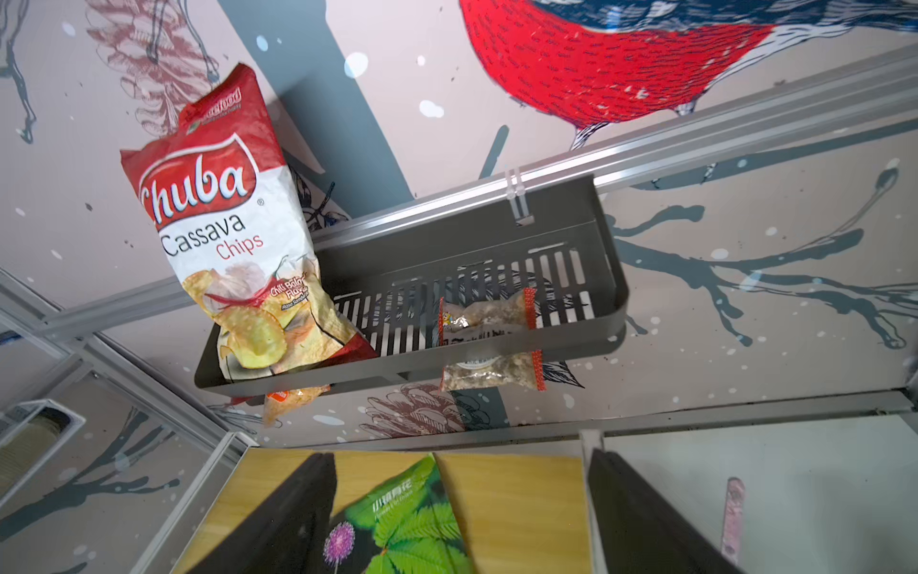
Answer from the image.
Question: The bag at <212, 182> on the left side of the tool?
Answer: yes

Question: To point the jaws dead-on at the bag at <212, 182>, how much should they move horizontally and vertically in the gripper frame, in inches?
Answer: You'd move 8.3 in left and 1.5 in up.

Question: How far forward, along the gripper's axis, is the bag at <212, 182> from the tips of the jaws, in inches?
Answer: Around 8.3 in forward.

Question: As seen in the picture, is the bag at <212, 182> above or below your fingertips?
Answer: In the picture, the bag at <212, 182> is above the fingertips.

